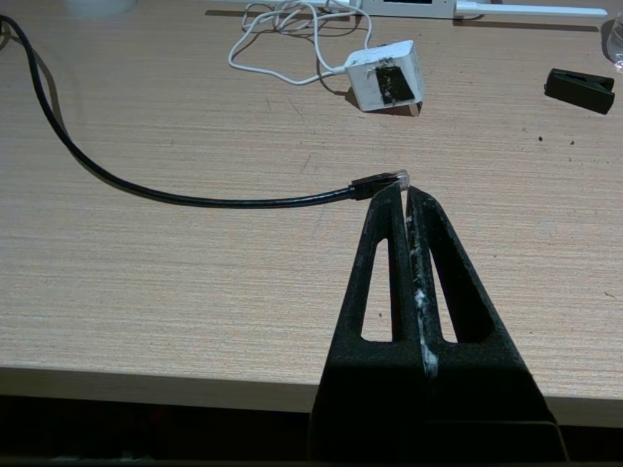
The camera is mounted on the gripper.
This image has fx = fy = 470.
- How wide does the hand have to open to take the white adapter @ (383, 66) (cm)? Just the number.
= 6
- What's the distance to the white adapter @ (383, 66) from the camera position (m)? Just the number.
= 0.39
